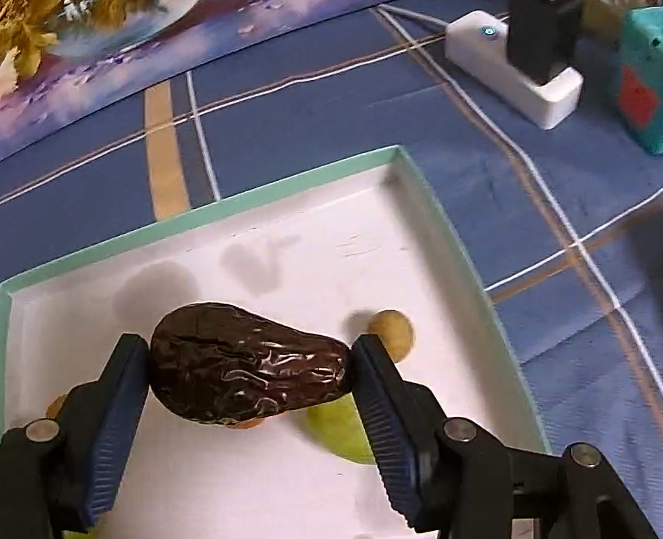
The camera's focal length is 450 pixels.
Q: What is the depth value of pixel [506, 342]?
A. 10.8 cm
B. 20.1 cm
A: B
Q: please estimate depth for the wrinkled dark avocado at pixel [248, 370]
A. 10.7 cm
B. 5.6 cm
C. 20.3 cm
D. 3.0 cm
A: A
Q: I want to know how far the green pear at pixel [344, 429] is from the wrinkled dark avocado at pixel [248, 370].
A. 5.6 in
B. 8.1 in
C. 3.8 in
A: C
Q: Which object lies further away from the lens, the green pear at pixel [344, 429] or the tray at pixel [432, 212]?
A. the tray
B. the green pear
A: A
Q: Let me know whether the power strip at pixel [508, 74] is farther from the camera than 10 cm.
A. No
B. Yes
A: B
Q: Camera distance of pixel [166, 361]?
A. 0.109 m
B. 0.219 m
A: A
